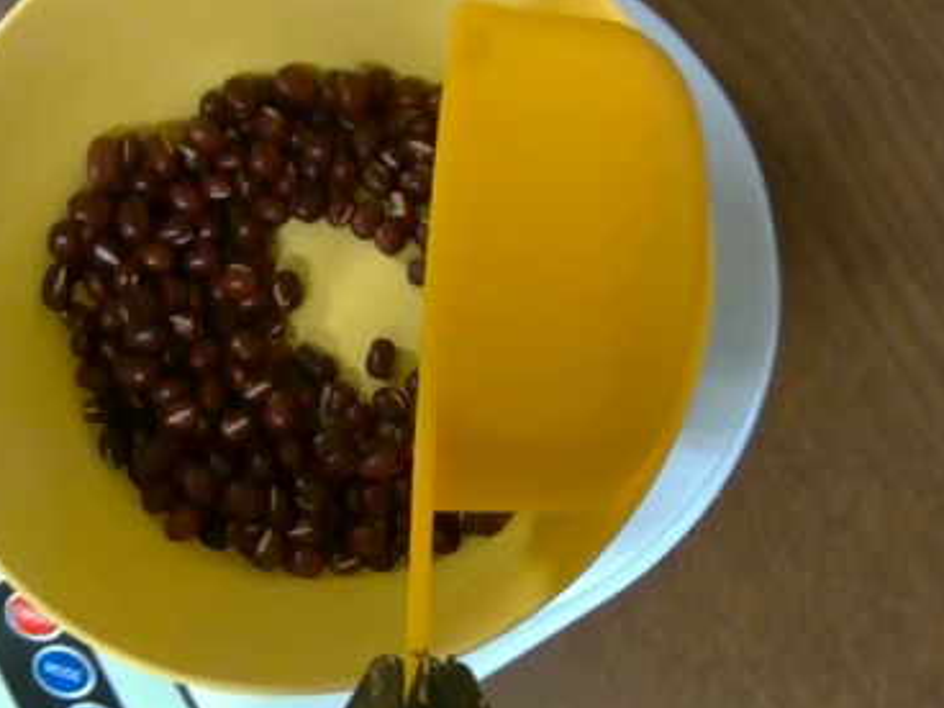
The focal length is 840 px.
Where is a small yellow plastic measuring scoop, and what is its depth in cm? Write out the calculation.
Location: (570, 209)
Edge pixels: (424, 326), (700, 349)
Apparent size = sqrt((700 - 424)^2 + (349 - 326)^2) = 277 px
Physical size: about 3.4 cm
Distance = focal length * physical size / apparent size = 840 * 3.4 / 277 = 10.3 cm
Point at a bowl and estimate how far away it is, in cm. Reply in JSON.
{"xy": [165, 11], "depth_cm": 13.8}
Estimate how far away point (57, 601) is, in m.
0.119
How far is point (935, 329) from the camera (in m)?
0.187
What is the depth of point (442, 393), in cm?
9.8
